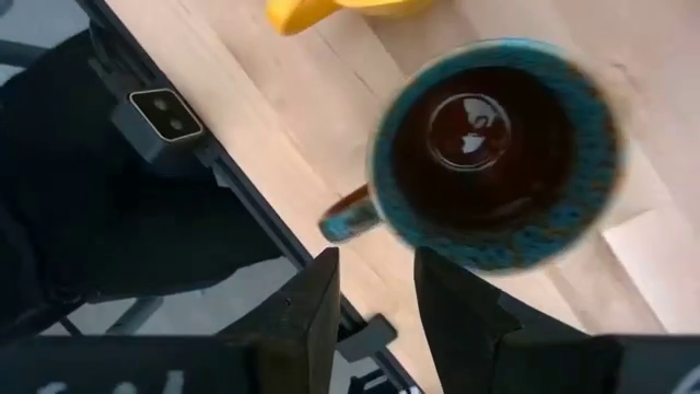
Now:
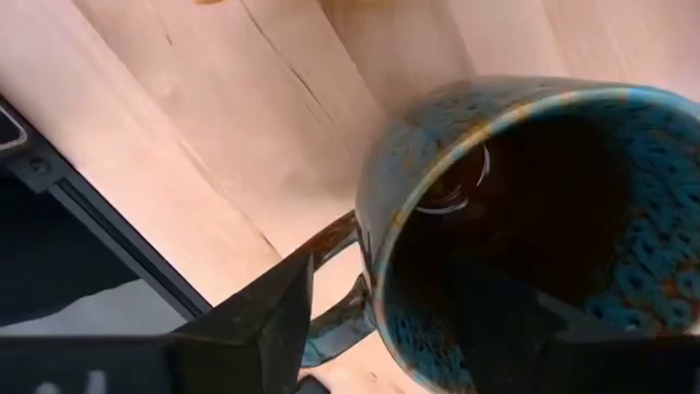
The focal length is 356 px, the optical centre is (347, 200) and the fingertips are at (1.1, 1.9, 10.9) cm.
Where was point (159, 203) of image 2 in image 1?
[273, 172]
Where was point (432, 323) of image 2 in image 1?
[439, 233]
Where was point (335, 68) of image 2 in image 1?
[383, 68]
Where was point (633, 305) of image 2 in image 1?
[575, 204]
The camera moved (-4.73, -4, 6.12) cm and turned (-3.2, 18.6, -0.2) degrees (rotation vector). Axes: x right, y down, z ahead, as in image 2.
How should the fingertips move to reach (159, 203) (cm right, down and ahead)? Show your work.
In image 1: (273, 172)
Lens distortion: small
With the camera's turn undone = (273, 172) rotated by (3.2, -18.6, 0.2) degrees = (138, 146)
Disparity in y = 146 - 203 = -57 px
Pixels from centre = 146 - 200 = -54 px
Depth = (focal length × move down - pixels from centre × move ahead) / disparity = (356 × (-4) - (-54) × 6.12) / (-57) = (-1424 - (-330.48)) / (-57) = -1093.52 / (-57) = 19.2 cm
Right of the camera = (x - centre x) × depth / focal length = (159 - 347) × 19.2 / 356 = -10.1 cm
Down from the camera = (y - centre y) × depth / focal length = (203 - 200) × 19.2 / 356 = 0.2 cm
Offset = (right, down, depth) - fingertips = (-10.1, 0.2, 19.2) - (1.1, 1.9, 10.9) = (-11.2, -1.7, 8.3) cm
Between the fingers? no
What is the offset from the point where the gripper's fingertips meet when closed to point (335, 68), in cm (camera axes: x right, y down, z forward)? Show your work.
In image 1: (383, 68)
Lens distortion: small
With the camera's turn undone = (383, 68) rotated by (3.2, -18.6, 0.2) degrees = (266, 42)
Disparity in x = 266 - 335 = -69 px
Pixels from centre = 266 - 347 = -81 px
Depth = (focal length × move right - pixels from centre × move ahead) / disparity = (356 × (-4.73) - (-81) × 6.12) / (-69) = (-1683.88 - (-495.72)) / (-69) = -1188.16 / (-69) = 17.2 cm
Right of the camera = (x - centre x) × depth / focal length = (335 - 347) × 17.2 / 356 = -0.6 cm
Down from the camera = (y - centre y) × depth / focal length = (68 - 200) × 17.2 / 356 = -6.4 cm
Offset = (right, down, depth) - fingertips = (-0.6, -6.4, 17.2) - (1.1, 1.9, 10.9) = (-1.7, -8.3, 6.3) cm
Between the fingers? no
